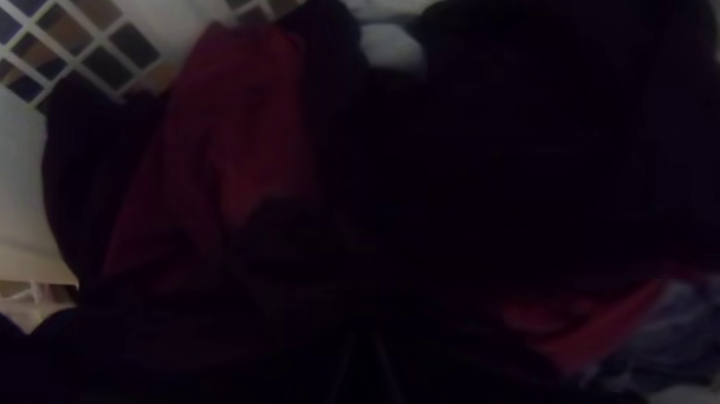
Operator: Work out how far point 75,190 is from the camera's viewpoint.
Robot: 18.1 cm.
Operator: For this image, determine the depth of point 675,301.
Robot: Point 675,301 sits about 16.3 cm away.
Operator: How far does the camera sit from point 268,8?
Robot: The depth is 21.5 cm.
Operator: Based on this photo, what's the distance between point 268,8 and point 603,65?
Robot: Just about 17.9 cm.
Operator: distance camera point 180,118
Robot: 18.1 cm from the camera.
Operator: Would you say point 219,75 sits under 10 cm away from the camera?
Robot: No.
